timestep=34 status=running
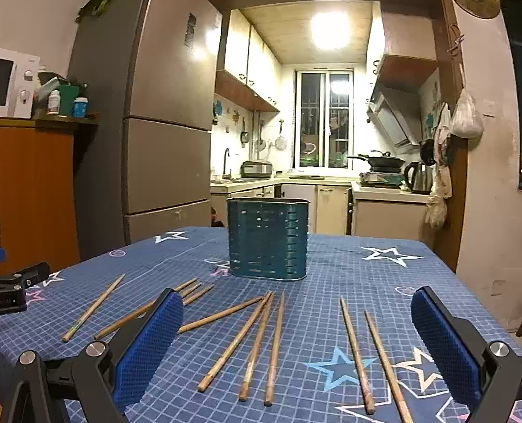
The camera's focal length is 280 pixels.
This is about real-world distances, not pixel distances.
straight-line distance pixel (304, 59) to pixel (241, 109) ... 1.03 m
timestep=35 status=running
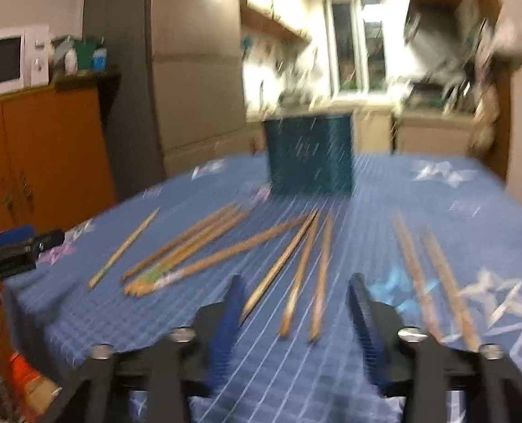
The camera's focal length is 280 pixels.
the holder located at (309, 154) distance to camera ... 0.43 m
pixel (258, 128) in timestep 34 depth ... 3.57 m
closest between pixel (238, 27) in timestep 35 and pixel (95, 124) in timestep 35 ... Pixel (95, 124) in timestep 35
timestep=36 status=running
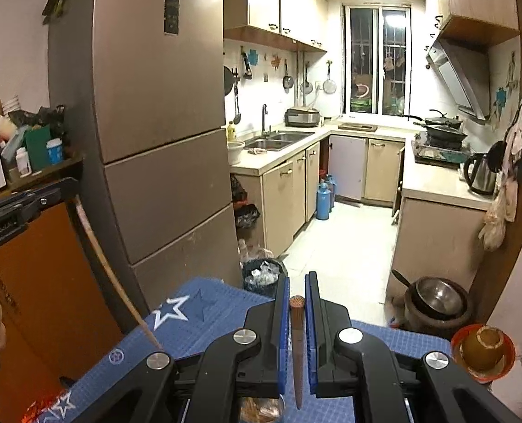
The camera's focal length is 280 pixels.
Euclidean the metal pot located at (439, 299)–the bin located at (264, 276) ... 0.99 m
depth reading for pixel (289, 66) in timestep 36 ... 2.81 m
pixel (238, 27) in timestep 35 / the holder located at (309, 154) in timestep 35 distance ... 1.11 m
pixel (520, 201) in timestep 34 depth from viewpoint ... 1.04 m
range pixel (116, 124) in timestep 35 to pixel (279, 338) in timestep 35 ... 1.14 m
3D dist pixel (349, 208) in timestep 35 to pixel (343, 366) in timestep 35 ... 0.27 m
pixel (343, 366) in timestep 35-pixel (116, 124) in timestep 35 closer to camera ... Pixel (343, 366) in timestep 35
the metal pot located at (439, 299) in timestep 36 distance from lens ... 1.22 m
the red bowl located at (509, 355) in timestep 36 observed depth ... 0.78 m
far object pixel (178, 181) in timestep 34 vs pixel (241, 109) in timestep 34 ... Pixel (241, 109) in timestep 34
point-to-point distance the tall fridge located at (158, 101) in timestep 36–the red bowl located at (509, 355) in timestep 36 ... 1.77 m
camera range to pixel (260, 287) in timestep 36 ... 1.55 m
